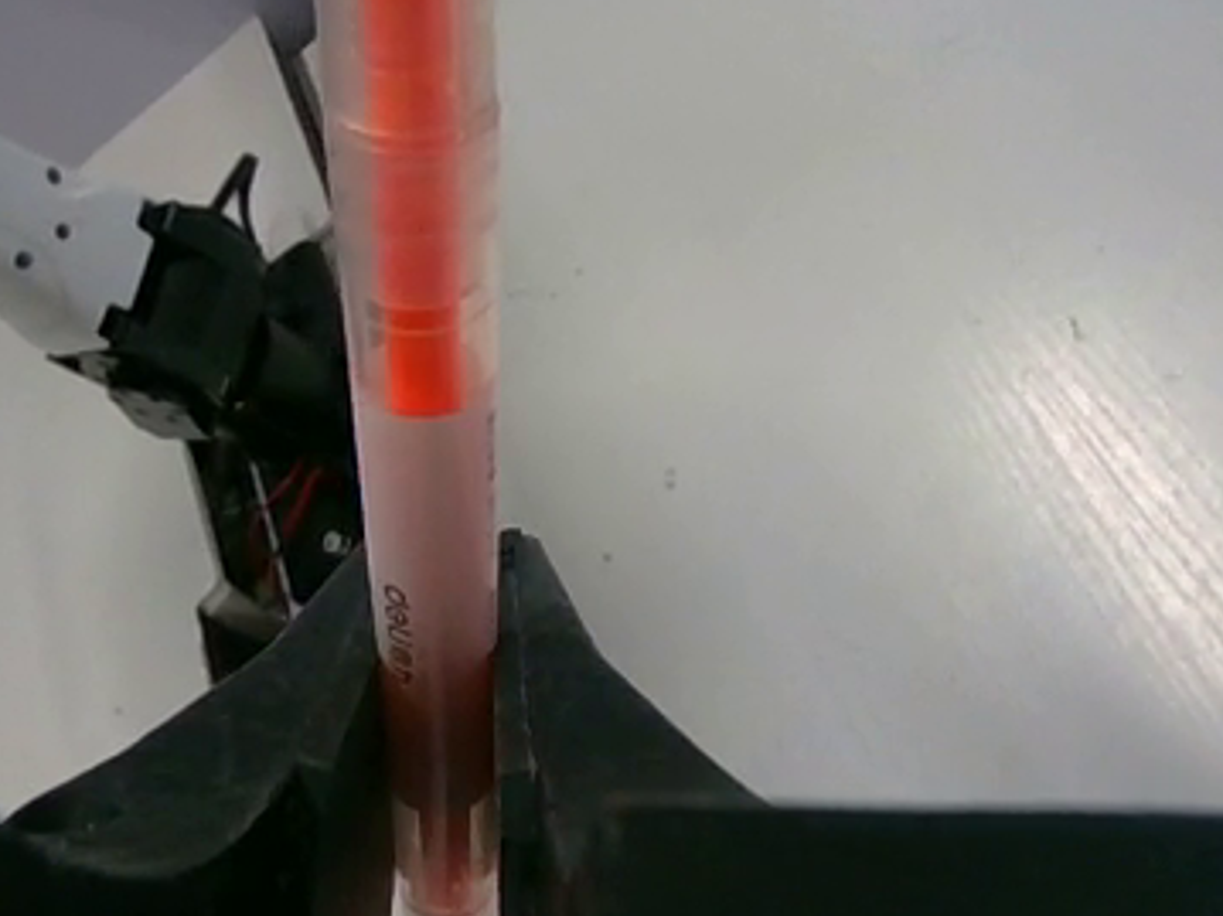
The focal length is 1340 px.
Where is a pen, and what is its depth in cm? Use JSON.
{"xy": [400, 233], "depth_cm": 9.4}
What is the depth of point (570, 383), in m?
0.584
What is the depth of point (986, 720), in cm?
43.2
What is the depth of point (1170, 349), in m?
0.446
